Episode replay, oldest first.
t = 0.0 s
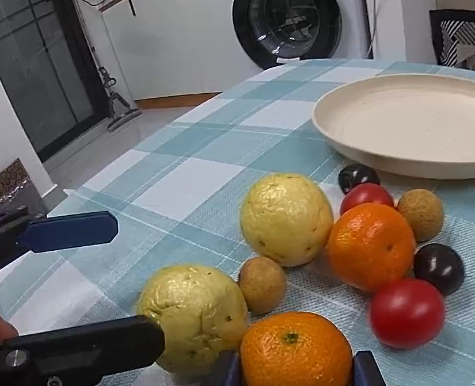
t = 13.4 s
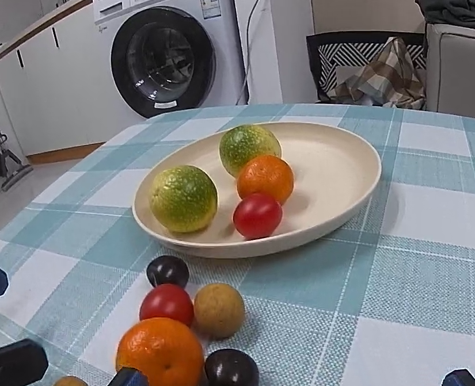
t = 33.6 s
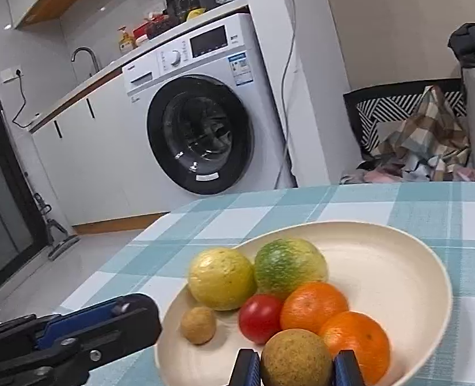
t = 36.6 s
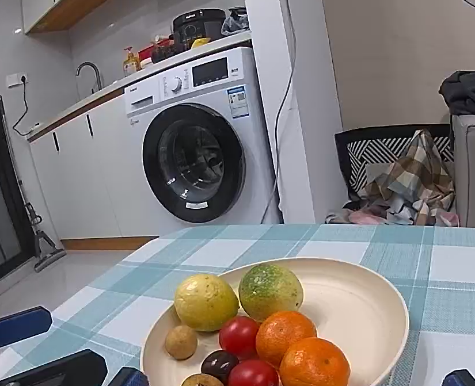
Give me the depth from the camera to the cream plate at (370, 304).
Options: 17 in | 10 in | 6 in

10 in

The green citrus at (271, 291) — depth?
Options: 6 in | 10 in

10 in

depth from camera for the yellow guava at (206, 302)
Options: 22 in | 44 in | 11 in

11 in

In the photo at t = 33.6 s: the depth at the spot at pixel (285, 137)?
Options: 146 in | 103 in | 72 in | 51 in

51 in

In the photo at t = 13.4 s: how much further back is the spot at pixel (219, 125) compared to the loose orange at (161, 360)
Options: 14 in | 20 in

14 in

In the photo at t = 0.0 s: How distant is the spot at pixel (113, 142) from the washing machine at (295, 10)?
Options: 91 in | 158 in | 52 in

52 in

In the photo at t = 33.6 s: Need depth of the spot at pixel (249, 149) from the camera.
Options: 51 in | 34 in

51 in

